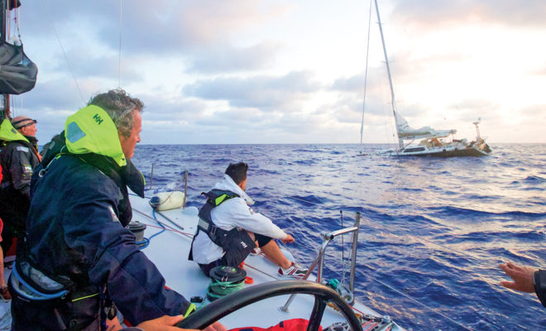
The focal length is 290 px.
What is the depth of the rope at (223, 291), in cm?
225.6
